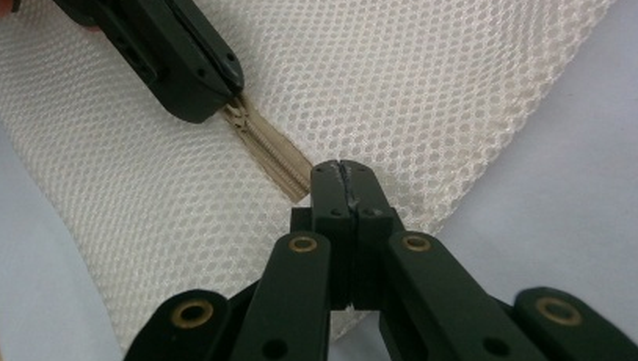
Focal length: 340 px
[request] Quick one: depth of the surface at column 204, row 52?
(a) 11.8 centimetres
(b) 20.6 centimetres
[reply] a
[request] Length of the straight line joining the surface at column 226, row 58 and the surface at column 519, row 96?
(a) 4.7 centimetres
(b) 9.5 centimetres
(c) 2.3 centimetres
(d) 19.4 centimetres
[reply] b
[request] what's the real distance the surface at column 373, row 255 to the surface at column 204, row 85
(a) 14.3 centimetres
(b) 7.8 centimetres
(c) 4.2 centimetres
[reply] b
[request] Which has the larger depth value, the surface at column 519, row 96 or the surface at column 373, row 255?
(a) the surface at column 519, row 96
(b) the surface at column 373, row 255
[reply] a
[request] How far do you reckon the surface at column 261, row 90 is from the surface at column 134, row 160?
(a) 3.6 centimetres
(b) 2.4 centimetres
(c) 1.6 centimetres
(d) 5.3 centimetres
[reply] d
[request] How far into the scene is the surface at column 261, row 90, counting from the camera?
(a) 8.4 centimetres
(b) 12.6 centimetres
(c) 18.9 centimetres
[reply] b
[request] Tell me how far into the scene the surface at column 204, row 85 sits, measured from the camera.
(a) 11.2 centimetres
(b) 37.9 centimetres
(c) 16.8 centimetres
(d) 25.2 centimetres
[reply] a
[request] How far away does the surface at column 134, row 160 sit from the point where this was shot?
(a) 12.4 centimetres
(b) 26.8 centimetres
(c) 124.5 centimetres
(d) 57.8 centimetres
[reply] a
